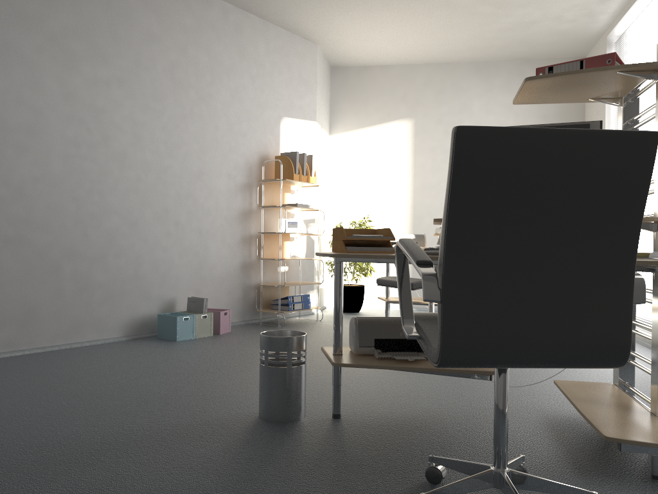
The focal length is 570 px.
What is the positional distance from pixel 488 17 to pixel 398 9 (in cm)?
89

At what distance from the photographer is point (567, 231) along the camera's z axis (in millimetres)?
1393

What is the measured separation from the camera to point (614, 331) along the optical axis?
4.69 ft

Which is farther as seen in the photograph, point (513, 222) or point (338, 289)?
point (338, 289)

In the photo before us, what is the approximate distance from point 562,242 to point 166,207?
3.89 metres

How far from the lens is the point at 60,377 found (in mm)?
3187

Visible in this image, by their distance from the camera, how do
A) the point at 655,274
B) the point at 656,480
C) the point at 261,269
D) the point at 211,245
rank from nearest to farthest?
the point at 656,480 → the point at 655,274 → the point at 211,245 → the point at 261,269

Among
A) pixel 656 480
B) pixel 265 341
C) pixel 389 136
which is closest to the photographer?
pixel 656 480

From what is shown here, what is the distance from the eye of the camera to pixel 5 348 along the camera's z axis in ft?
12.3

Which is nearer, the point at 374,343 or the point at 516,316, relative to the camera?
the point at 516,316

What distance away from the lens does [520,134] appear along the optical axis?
1318 millimetres

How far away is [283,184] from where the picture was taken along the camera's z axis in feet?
18.9

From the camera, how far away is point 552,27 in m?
5.74

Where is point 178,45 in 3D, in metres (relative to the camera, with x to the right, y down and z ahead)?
(-1.27, -1.71, 4.84)

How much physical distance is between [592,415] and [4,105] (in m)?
3.83

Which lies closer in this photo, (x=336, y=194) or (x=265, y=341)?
(x=265, y=341)

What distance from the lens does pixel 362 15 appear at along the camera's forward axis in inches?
217

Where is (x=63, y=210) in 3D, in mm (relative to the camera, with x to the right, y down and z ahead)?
(-1888, -259, 4059)

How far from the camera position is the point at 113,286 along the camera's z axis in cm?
438

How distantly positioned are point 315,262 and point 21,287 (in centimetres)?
322

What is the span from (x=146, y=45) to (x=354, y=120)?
10.0 ft

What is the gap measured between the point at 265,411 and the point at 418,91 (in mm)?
5336

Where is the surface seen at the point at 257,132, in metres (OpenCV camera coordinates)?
(-0.70, -1.12, 5.60)
